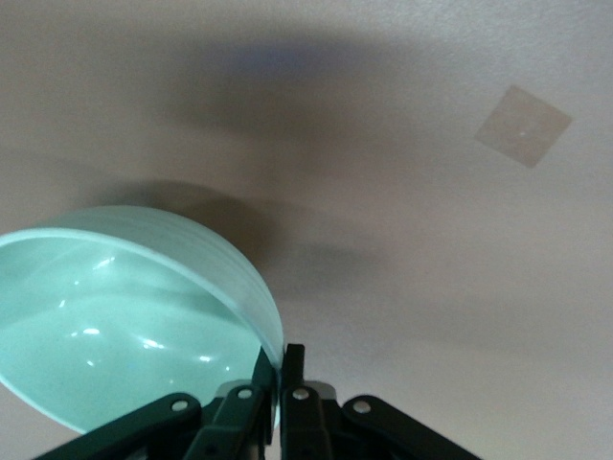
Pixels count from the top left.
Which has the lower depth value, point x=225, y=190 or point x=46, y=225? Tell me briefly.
Closer: point x=46, y=225
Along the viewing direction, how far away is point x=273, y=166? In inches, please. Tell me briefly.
Maybe 6.6 inches.
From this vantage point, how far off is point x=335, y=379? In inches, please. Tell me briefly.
About 9.1 inches from the camera.
